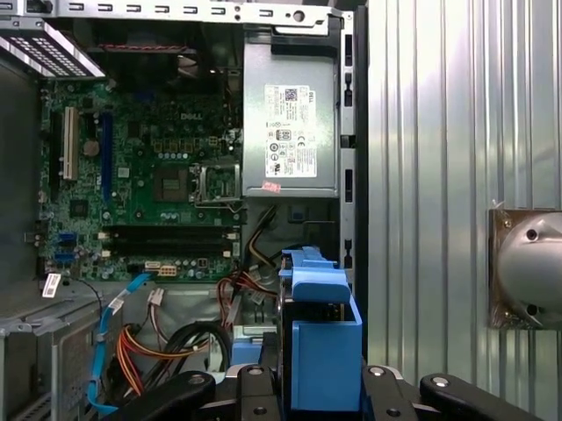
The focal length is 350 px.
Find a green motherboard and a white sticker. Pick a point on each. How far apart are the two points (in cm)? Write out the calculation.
Green motherboard: at (139, 195), depth: about 42.2 cm
White sticker: at (291, 104), depth: about 29.1 cm
Difference in the image plane: about 19.4 cm
Depth difference = 42.2 - 29.1 = 13.1 cm
Total distance = sqrt(difference in the image plane^2 + depth difference^2) = sqrt(19.4^2 + 13.1^2) = 23.4 cm
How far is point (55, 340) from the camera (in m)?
0.292
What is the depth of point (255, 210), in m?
0.438
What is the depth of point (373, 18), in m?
0.462
